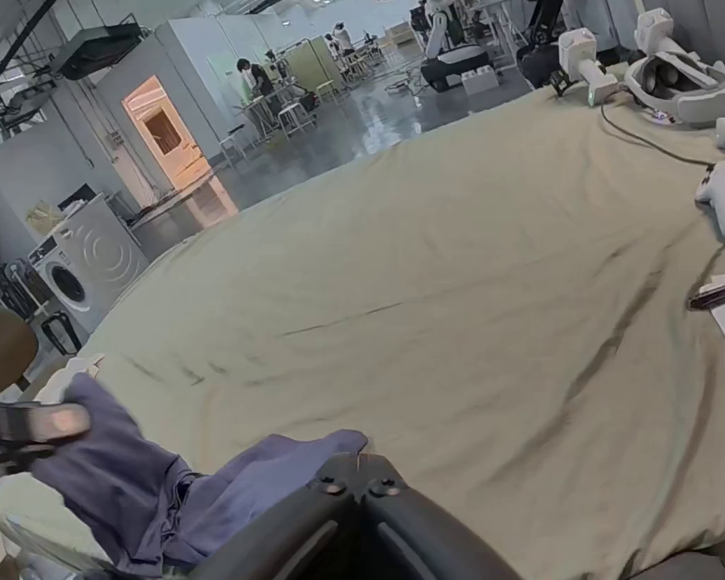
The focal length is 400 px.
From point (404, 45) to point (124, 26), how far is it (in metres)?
5.132

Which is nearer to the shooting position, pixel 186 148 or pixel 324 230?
pixel 324 230

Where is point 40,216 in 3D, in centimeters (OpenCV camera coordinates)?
(-224.8, -50.7, 215.4)

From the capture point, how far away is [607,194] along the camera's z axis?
1.628 feet

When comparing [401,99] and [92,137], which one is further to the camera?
[92,137]

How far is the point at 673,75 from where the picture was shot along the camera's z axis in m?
0.601

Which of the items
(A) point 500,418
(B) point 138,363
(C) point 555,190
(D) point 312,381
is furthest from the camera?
(B) point 138,363

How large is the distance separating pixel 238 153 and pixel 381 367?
22.449 feet

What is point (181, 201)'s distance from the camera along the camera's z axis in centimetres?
588.2

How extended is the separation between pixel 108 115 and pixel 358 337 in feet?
28.367

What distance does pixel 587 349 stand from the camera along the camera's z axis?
0.335m

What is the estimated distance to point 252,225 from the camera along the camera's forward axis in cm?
112.9

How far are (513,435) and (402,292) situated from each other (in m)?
0.270

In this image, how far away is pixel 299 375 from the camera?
497 mm

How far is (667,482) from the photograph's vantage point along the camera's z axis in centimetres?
20.8

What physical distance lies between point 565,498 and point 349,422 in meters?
0.229

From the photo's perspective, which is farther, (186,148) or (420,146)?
(186,148)

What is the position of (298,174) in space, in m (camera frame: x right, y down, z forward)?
(-0.610, -1.096, 3.651)

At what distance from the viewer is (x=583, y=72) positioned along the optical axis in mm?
773

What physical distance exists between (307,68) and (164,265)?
6240mm

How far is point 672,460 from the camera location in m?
0.218

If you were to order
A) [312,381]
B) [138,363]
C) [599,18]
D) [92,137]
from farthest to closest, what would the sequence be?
[92,137] > [599,18] > [138,363] > [312,381]

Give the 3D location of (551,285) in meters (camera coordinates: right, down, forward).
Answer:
(0.214, -0.005, 0.420)
